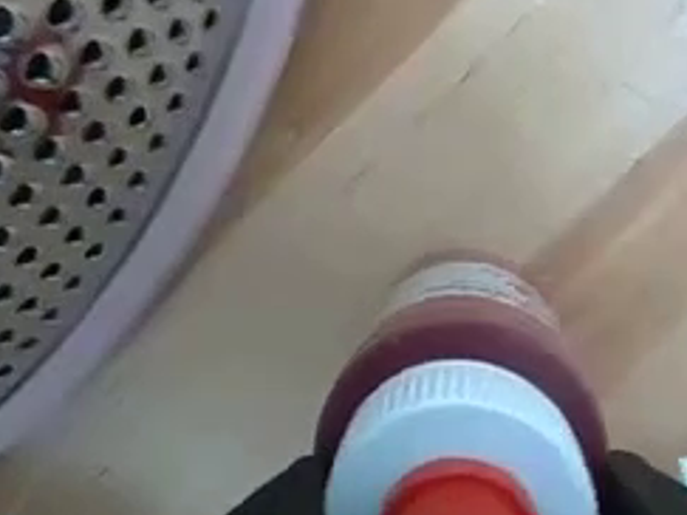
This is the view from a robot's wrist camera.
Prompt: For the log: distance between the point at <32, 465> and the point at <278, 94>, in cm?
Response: 9.5cm.

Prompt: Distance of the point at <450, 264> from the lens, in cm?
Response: 16.1cm.

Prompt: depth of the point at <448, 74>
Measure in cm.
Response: 17.1cm.

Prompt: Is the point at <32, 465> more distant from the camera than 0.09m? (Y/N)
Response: Y.

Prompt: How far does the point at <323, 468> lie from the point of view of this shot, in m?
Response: 0.098m.

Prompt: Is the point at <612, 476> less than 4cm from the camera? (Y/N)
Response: N.

